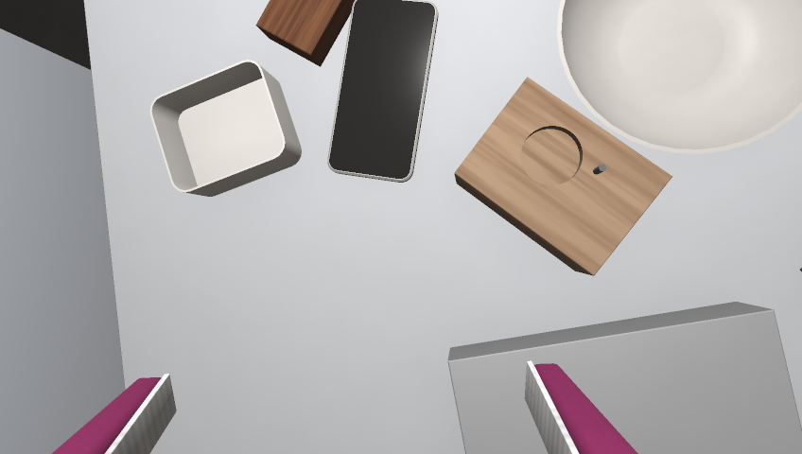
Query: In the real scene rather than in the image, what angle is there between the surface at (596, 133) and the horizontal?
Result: 0 degrees
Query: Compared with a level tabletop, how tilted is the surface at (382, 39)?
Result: 0 degrees
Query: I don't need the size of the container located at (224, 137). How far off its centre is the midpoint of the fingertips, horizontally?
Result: 21 centimetres
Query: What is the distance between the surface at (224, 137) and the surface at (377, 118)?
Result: 13 centimetres
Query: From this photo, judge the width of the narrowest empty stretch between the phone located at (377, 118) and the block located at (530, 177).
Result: 4 centimetres
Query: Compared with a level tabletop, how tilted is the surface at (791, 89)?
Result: 55 degrees
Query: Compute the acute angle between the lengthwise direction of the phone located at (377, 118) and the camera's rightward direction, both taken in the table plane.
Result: 81 degrees
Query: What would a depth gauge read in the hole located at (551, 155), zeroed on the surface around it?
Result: 1 centimetre
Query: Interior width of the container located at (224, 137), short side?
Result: 8 centimetres
